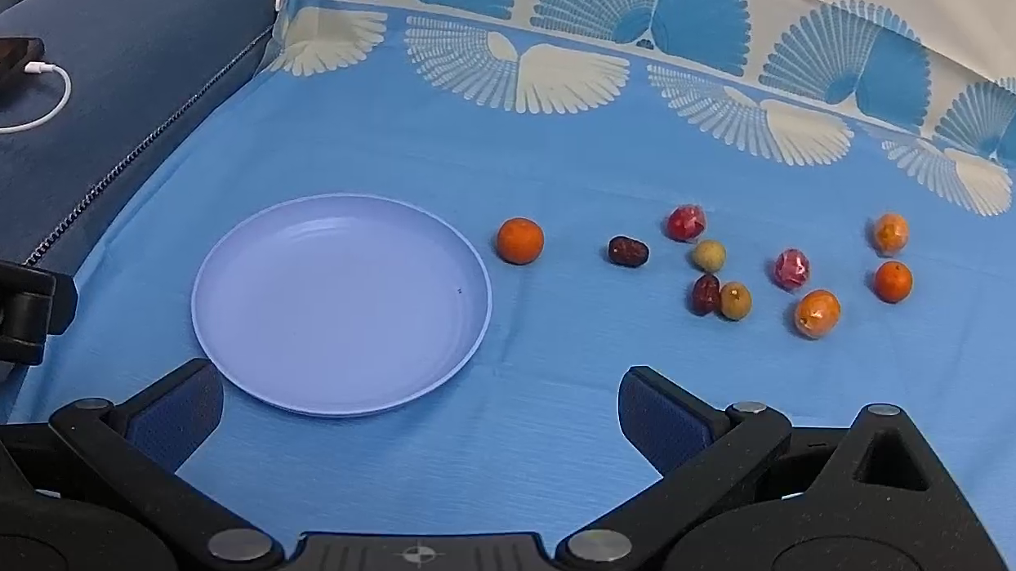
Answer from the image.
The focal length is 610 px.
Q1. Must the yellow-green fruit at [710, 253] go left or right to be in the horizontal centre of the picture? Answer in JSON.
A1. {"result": "left"}

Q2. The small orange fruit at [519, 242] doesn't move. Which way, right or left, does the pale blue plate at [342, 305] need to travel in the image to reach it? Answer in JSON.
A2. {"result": "right"}

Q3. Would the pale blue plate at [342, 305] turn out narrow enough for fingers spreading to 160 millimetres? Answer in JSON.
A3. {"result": false}

